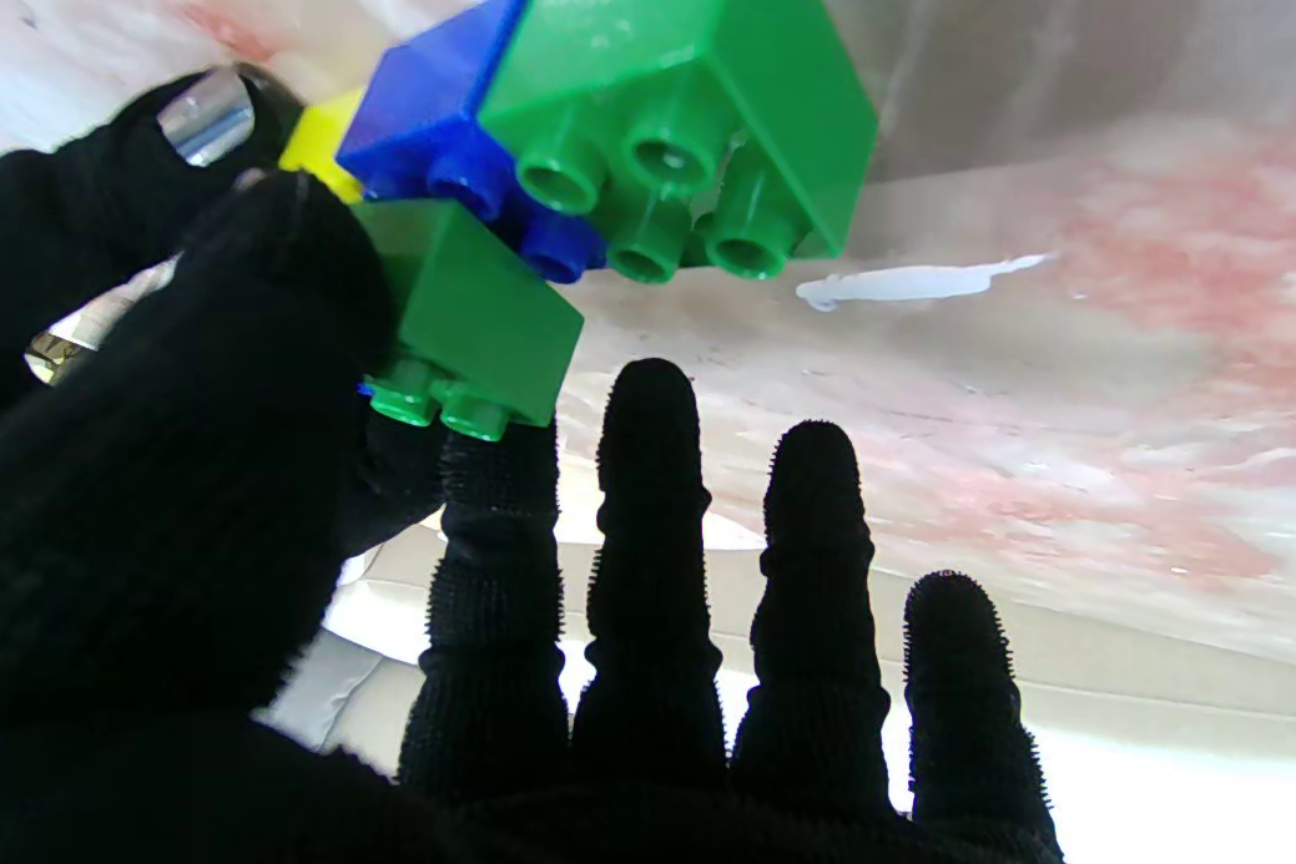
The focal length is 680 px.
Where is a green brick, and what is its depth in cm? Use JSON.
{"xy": [677, 112], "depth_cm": 6.5}
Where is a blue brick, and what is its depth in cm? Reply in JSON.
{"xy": [422, 152], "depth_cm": 8.9}
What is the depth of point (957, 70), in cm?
7.7
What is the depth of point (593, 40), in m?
0.07
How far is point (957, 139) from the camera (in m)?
0.09
